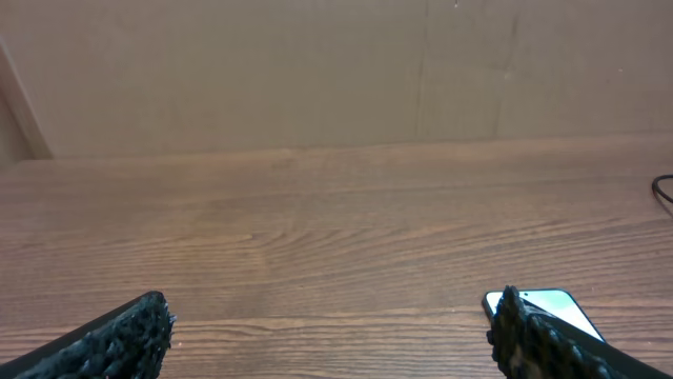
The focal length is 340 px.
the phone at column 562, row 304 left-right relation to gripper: right
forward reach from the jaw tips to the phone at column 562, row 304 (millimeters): 145
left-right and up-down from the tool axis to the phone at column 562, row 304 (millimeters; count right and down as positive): (191, 140)
